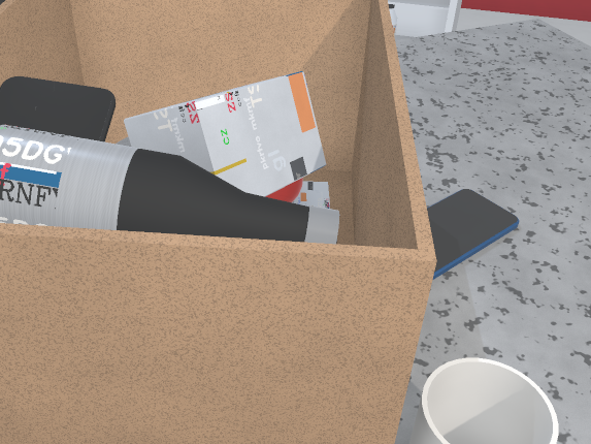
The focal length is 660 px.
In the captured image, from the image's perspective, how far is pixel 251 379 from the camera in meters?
0.344

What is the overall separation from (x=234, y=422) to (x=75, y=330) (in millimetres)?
103

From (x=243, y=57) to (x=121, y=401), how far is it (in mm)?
394

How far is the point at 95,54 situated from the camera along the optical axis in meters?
0.657

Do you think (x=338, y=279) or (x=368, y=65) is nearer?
(x=338, y=279)

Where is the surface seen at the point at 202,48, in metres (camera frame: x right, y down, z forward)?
(-0.092, -0.172, 0.648)

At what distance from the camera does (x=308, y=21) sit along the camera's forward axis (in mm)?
627

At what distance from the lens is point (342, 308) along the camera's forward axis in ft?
1.012

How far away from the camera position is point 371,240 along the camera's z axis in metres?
0.482

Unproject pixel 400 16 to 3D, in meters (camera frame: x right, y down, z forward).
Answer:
(0.313, -0.613, 1.965)

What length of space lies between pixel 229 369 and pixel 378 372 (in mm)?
76

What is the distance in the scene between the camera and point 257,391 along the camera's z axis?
0.350m

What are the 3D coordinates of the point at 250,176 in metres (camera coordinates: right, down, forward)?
(-0.029, -0.029, 0.416)

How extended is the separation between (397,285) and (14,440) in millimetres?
251

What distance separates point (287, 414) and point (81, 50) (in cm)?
45.5

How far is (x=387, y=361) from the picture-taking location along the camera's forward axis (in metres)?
0.330

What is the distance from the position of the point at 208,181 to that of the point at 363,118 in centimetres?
29.0

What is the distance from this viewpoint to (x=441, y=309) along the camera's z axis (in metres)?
0.575

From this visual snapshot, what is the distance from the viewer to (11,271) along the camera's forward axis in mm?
303
